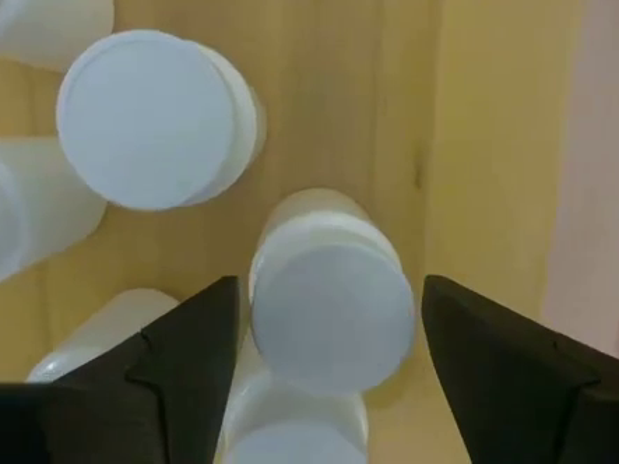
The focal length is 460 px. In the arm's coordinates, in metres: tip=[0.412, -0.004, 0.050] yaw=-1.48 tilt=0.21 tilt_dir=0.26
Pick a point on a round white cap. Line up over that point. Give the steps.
Round white cap: at (146, 109)
Spot straight below the gripper: (334, 293)
Offset right in the picture ≈ -0.038 m
Offset up in the picture ≈ 0.042 m
Picture right, in the arm's axes = (cos(yaw), sin(yaw)) = (cos(-1.48), sin(-1.48)) = (0.091, -0.996)
Picture up, in the arm's axes = (-sin(yaw), cos(yaw)) = (0.996, 0.091)
Move = offset right * picture right + offset up * picture up = -0.038 * (0.091, -0.996) + 0.042 * (0.996, 0.091) = (0.038, 0.042) m
New position = tip + move = (0.412, -0.004) + (0.038, 0.042) = (0.450, 0.038) m
Distance to move = sqrt(0.038^2 + 0.042^2) = 0.057 m
Lined up before the move (within 0.02 m)? 0.057 >= 0.02, so no
